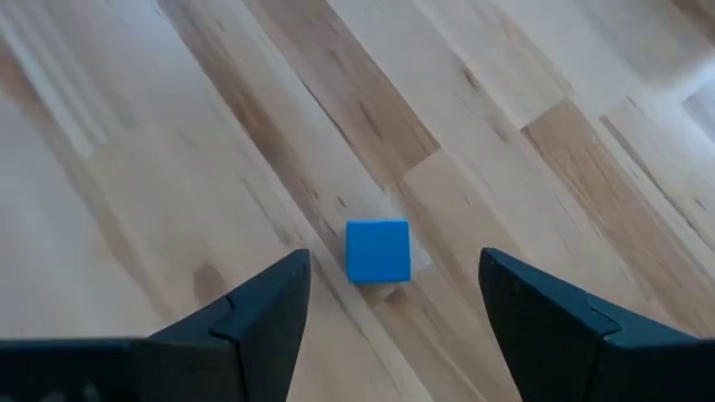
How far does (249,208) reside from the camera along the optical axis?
208mm

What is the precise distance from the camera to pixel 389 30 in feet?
0.741

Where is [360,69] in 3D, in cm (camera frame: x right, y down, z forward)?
(-0.3, -8.1, 22.2)

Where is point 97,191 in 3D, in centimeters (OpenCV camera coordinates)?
(-15.5, -0.6, 20.8)

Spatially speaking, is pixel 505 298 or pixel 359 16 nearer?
pixel 505 298

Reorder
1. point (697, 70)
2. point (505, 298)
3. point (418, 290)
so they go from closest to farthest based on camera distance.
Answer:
point (505, 298)
point (418, 290)
point (697, 70)

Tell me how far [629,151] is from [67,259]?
332 mm

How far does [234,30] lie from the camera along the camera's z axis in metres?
0.225

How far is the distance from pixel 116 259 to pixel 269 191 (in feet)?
0.307

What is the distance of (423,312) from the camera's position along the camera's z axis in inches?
7.87

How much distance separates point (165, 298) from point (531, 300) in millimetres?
193

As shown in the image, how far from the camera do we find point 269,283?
0.082 metres

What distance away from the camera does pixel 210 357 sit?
0.170 ft

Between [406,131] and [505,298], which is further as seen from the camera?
[406,131]

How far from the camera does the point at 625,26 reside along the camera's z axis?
22.8 cm

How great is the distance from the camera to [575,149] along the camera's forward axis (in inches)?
8.47

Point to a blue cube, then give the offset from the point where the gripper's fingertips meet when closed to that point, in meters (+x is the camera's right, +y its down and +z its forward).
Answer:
(379, 251), offset (-0.004, 0.005, 0.066)

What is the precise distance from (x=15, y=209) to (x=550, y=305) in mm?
274
